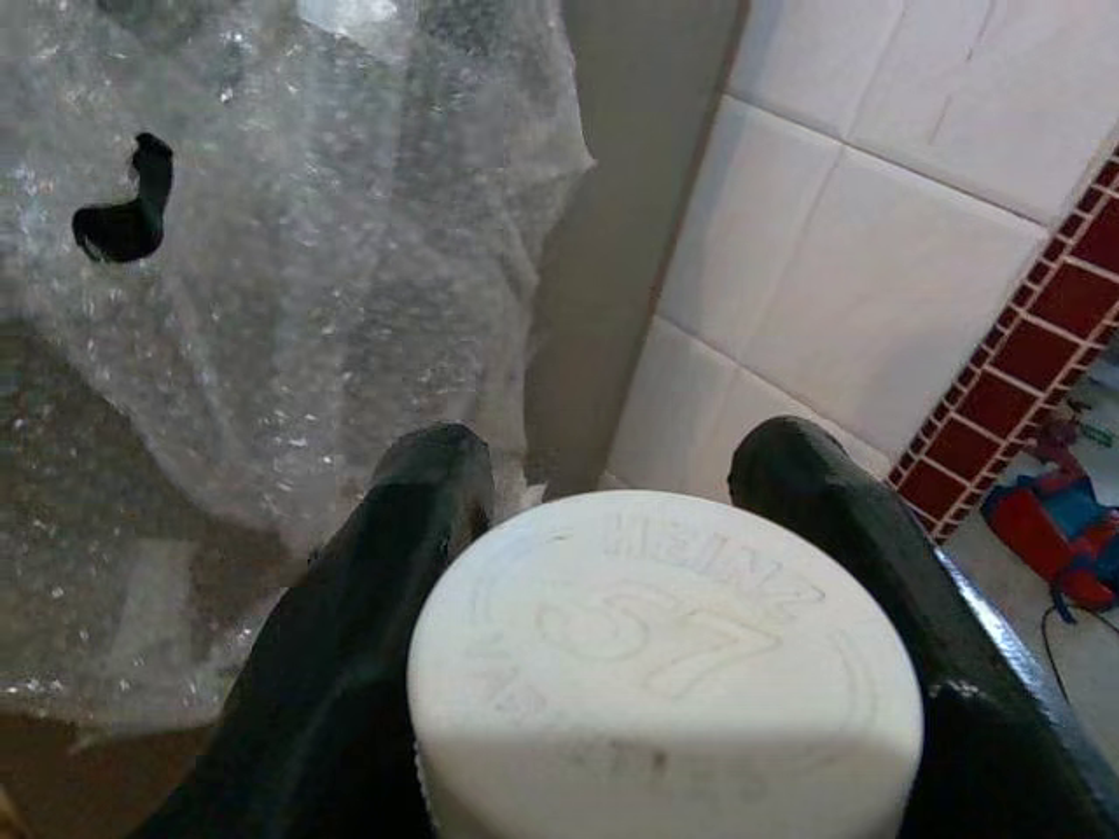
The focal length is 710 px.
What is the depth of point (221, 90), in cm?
21.6
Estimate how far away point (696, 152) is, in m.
0.633
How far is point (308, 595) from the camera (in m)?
0.062
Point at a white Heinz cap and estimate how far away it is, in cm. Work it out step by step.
Position in the image: (642, 665)
Opposite edges: (410, 665), (910, 665)
Apparent size = 910 - 410 = 500 px
Actual size: about 4.0 cm
Distance from the camera = focal length * actual size / apparent size = 710 * 4.0 / 500 = 5.7 cm
